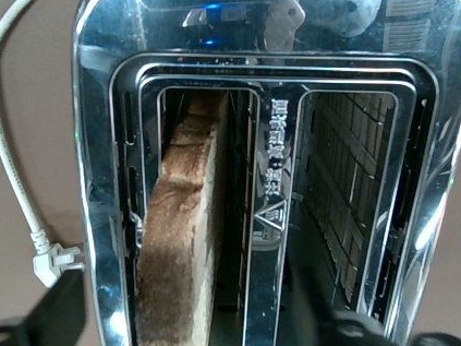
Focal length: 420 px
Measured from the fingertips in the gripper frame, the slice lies 0.1cm to the left, 3.1cm up and 2.4cm back.
